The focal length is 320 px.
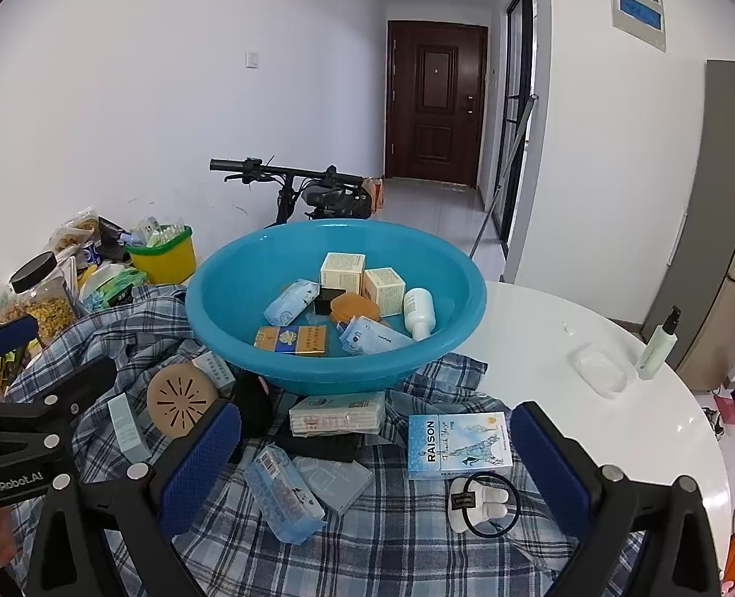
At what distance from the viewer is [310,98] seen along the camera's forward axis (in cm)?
166.1

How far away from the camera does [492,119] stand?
2910 mm

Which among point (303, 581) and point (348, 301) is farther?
point (348, 301)

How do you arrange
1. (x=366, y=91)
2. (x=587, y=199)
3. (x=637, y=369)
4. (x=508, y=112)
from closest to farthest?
(x=637, y=369) < (x=587, y=199) < (x=508, y=112) < (x=366, y=91)

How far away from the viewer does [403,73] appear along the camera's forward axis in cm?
323.0

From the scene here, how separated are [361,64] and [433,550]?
10.425 ft

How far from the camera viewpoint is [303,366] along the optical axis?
9.13 inches

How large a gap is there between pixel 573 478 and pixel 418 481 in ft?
0.70

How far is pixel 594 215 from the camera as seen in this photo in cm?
126.3

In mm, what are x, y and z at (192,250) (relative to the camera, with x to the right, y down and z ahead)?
(-333, -93, 543)

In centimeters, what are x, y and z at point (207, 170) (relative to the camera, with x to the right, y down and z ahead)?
(-58.8, -47.7, 101.6)

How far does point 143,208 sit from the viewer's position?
76.3 centimetres

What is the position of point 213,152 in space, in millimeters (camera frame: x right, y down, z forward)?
(-579, -551, 1022)

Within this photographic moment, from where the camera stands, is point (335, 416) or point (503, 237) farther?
point (503, 237)

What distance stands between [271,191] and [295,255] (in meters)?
1.17

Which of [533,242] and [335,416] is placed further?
[533,242]

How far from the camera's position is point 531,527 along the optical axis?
190 millimetres

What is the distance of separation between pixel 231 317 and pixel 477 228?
270.1 cm

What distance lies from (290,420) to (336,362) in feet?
0.29

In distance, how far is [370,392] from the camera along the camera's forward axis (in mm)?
295

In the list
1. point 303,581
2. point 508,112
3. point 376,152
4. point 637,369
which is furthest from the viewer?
point 376,152

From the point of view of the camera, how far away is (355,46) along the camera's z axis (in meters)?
2.12

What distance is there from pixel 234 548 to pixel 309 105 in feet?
6.70
